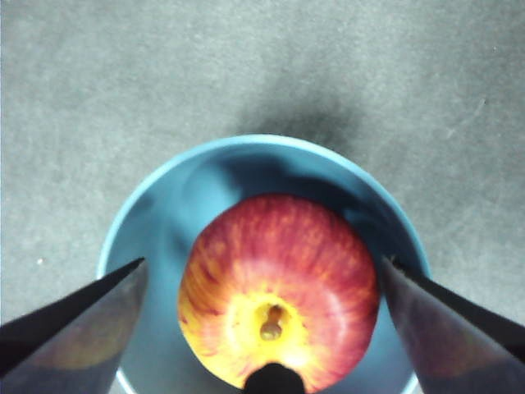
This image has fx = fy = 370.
Q: Give the horizontal offset in the image from the fingertips to the apple near (278, 290). (in cm)
A: 0.3 cm to the right.
